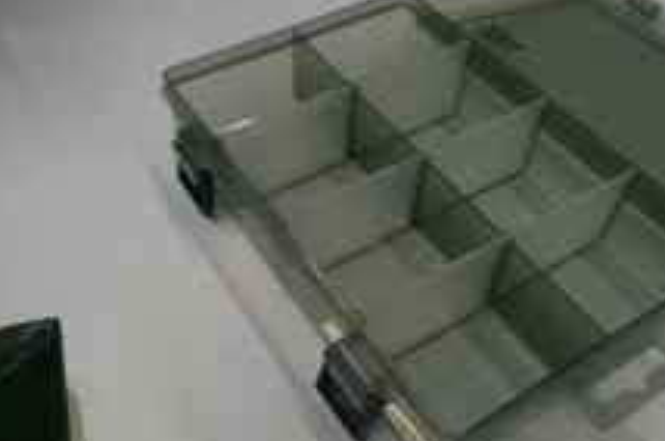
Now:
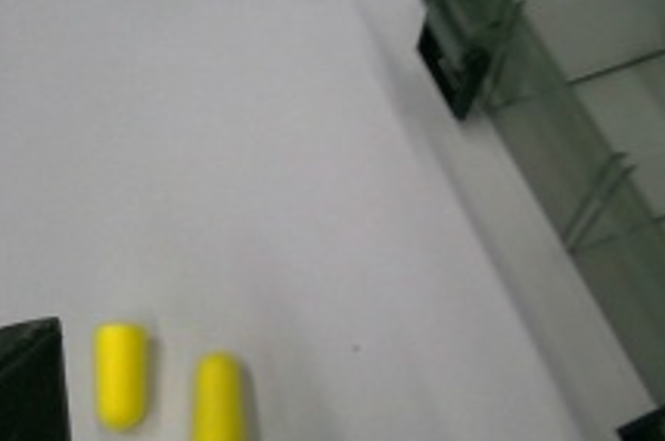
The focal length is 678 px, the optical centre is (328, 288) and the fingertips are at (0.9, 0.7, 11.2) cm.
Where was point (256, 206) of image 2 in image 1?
[75, 292]
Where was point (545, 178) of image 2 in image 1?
[261, 244]
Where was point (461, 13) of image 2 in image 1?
[191, 152]
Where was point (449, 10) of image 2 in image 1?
[185, 151]
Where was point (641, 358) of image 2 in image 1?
[325, 332]
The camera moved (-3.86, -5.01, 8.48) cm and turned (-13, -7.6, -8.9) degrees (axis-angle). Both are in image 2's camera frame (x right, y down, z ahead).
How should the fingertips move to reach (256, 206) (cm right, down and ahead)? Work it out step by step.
In image 1: (75, 292)
Lens distortion: small
Corrected for the turn = (75, 292) rotated by (13, 7.6, 8.9) degrees = (181, 107)
Parallax in y = 107 − 206 = -99 px
Pixels from centre = 107 − 288 = -181 px
Depth = (focal length × move down − pixels from centre × move ahead) / parallax = (678 × (-5.01) − (-181) × 8.48) / (-99) = (-3396.78 − (-1534.88)) / (-99) = -1861.9 / (-99) = 18.8 cm
Right of the camera = (x − centre x) × depth / focal length = (256 − 328) × 18.8 / 678 = -2.0 cm
Down from the camera = (y − centre y) × depth / focal length = (206 − 288) × 18.8 / 678 = -2.3 cm
From the fingertips = (right, down, depth) − fingertips = (-2.0, -2.3, 18.8) − (0.9, 0.7, 11.2) = (-2.9, -3.0, 7.6) cm
Between the fingers? no
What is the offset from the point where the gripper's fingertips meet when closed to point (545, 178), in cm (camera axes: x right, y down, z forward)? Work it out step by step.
In image 1: (261, 244)
Lens distortion: small
Corrected for the turn = (261, 244) rotated by (13, 7.6, 8.9) degrees = (370, 82)
Parallax in x = 370 − 545 = -175 px
Pixels from centre = 370 − 328 = 42 px
Depth = (focal length × move right − pixels from centre × move ahead) / parallax = (678 × (-3.86) − 42 × 8.48) / (-175) = (-2617.08 − 356.16) / (-175) = -2973.24 / (-175) = 17.0 cm
Right of the camera = (x − centre x) × depth / focal length = (545 − 328) × 17.0 / 678 = 5.4 cm
Down from the camera = (y − centre y) × depth / focal length = (178 − 288) × 17.0 / 678 = -2.8 cm
From the fingertips = (right, down, depth) − fingertips = (5.4, -2.8, 17.0) − (0.9, 0.7, 11.2) = (4.5, -3.5, 5.8) cm
Between the fingers? no
